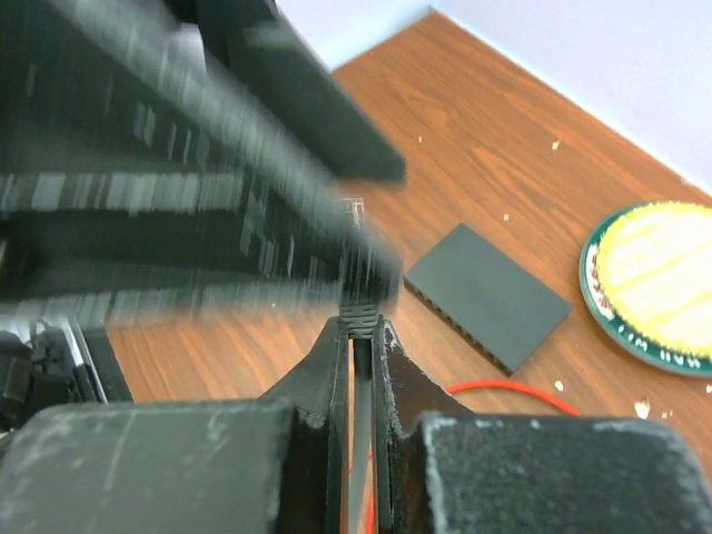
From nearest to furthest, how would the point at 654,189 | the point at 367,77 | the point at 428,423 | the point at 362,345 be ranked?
the point at 428,423, the point at 362,345, the point at 654,189, the point at 367,77

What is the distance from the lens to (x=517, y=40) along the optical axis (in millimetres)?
652

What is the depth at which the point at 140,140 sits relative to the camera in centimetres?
7.4

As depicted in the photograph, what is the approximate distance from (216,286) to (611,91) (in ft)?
2.12

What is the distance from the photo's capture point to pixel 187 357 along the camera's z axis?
524 mm

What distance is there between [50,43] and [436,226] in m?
0.51

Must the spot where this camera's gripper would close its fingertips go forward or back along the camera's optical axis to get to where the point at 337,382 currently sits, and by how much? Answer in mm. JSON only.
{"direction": "back", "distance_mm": 60}

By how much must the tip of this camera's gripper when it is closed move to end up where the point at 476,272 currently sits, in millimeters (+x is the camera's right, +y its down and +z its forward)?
(128, -20, 346)

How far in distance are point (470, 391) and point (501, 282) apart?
0.407 feet

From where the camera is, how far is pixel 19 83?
7.1 cm

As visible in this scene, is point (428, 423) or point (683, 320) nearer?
point (428, 423)

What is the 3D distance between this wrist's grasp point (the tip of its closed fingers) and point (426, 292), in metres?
0.35

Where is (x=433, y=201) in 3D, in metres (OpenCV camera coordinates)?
(0.090, -0.095, 0.576)

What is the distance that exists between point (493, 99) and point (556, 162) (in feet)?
0.47

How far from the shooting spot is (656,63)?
0.50 meters

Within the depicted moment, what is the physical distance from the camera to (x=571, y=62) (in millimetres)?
595

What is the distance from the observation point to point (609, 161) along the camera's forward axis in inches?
22.36

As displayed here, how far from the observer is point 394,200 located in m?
0.59

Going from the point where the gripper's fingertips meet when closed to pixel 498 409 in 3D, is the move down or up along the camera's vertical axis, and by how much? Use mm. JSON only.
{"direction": "down", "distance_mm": 123}

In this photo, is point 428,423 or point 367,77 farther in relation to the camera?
point 367,77

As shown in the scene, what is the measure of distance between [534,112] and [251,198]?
2.108ft

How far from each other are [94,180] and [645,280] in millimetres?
523

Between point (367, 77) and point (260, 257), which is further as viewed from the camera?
point (367, 77)

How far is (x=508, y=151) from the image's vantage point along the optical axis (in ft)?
1.96

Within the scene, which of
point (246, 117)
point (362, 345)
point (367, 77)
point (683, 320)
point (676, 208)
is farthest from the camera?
point (367, 77)

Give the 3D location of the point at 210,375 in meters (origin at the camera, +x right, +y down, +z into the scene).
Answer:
(-0.180, 0.119, 0.510)

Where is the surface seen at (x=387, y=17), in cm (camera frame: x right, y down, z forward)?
(4.0, -44.5, 75.4)
